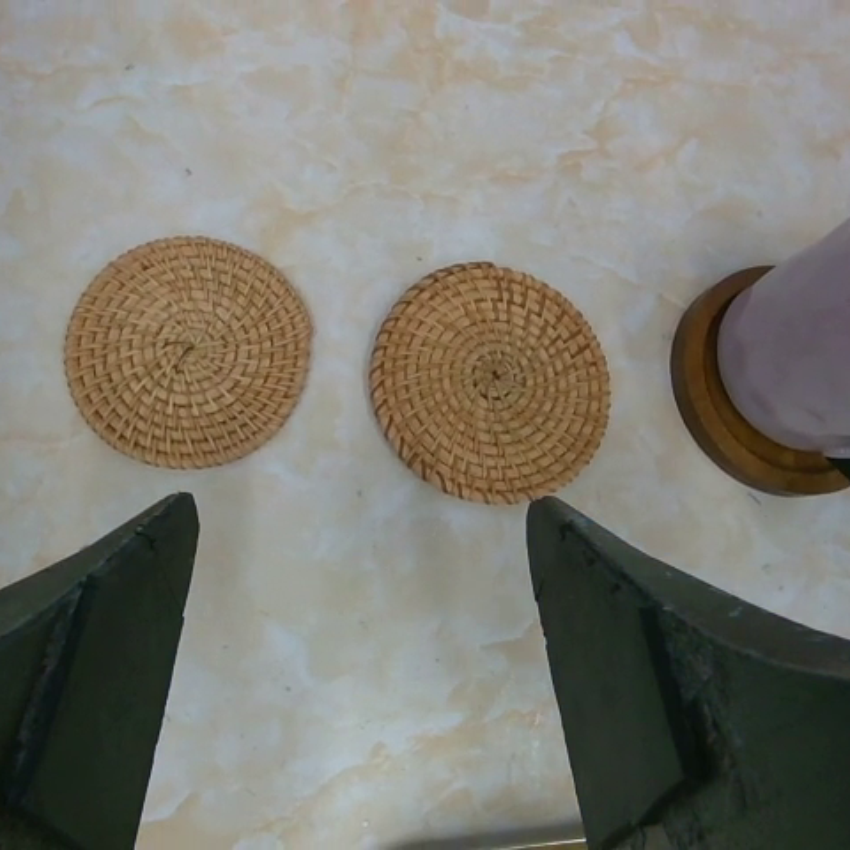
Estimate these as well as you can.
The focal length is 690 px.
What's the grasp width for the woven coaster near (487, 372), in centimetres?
10.6cm
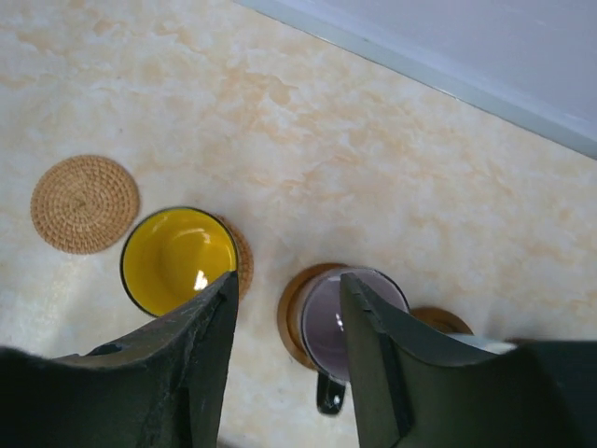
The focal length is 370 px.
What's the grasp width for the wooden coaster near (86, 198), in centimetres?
10.0cm
